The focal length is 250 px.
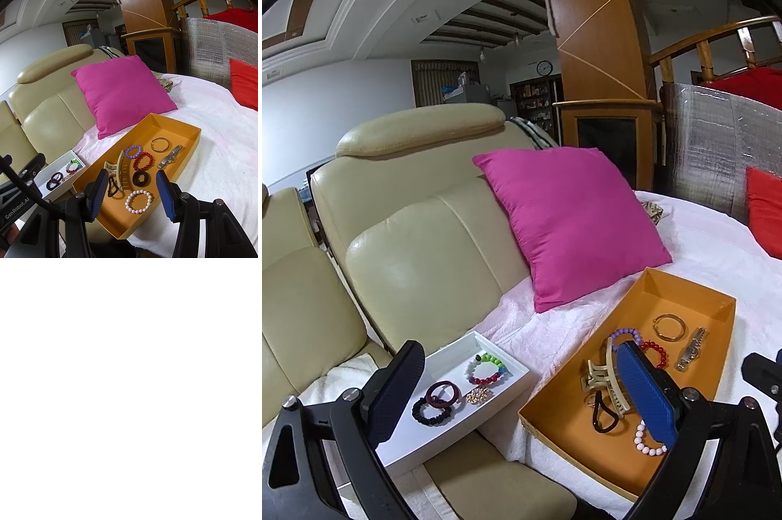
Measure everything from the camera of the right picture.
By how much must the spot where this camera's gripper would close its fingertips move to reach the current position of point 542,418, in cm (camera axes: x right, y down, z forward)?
(3.0, 16.1, 14.3)

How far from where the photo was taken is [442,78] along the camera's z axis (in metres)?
3.515

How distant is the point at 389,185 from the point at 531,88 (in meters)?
5.253

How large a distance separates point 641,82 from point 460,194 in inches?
32.82

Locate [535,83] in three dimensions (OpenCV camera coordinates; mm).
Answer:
(303, -3735, 4217)

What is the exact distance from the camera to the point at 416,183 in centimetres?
51.0

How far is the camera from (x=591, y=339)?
0.321 metres

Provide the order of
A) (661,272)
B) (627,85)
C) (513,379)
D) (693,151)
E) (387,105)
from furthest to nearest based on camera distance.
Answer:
(387,105), (693,151), (627,85), (661,272), (513,379)

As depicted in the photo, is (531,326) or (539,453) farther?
(531,326)

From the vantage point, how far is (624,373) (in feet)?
0.314

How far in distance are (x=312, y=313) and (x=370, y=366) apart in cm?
17.5

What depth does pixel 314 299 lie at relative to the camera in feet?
1.275

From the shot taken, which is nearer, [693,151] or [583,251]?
[583,251]

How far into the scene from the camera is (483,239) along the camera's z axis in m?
0.488

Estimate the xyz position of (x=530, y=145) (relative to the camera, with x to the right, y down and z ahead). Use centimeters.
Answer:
(3.4, -41.9, 82.6)

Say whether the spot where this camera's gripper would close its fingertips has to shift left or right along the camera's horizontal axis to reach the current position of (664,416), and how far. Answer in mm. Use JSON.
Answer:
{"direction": "right", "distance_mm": 50}

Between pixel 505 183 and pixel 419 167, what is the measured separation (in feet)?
0.736

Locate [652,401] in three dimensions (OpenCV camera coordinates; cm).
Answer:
(4.7, 5.0, 6.9)

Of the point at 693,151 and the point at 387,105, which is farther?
the point at 387,105

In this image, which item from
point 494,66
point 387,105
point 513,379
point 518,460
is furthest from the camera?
point 494,66

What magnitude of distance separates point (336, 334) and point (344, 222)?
24.1 centimetres

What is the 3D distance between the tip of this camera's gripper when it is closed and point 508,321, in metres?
0.327

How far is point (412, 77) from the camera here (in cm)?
308.4

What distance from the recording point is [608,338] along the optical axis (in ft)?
1.133

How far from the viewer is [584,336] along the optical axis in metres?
0.391

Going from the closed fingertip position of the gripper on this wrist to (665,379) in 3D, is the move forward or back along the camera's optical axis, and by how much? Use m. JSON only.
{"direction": "back", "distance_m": 0.057}

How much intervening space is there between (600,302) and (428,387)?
1.137 feet
